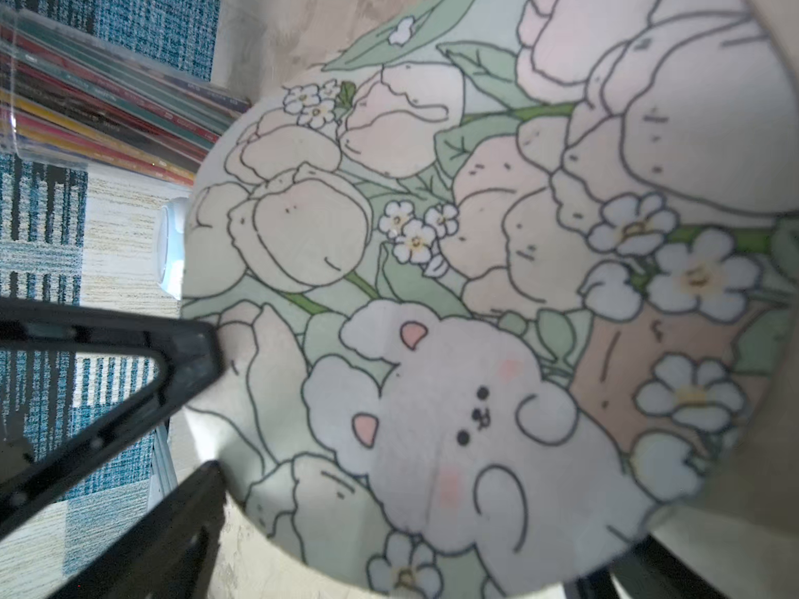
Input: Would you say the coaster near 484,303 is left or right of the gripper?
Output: Right, judging by the image.
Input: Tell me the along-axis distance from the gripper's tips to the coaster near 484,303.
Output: Around 1.7 cm to go.
